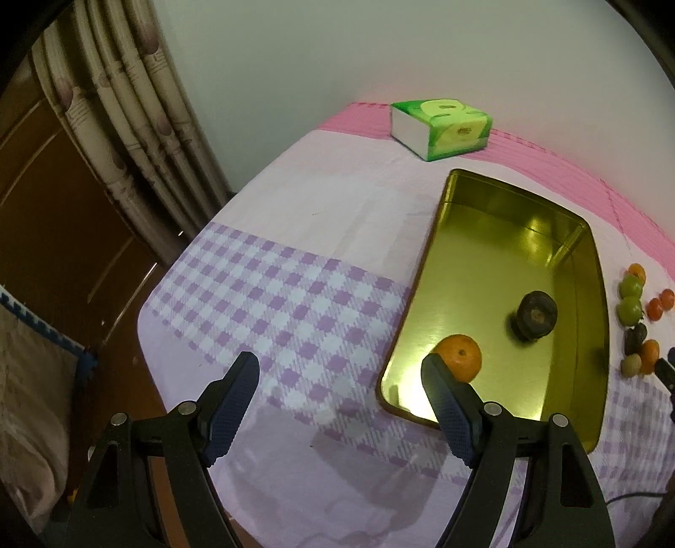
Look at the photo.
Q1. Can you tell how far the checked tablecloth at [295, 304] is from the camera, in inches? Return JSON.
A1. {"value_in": 8.7}

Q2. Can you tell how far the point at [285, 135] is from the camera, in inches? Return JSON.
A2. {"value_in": 25.5}

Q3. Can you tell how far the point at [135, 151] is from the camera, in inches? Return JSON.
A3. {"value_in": 22.4}

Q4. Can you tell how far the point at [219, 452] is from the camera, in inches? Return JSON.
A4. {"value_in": 2.6}

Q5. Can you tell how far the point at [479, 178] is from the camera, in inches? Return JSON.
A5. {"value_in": 8.6}

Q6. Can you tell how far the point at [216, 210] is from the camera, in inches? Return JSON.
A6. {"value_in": 40.2}

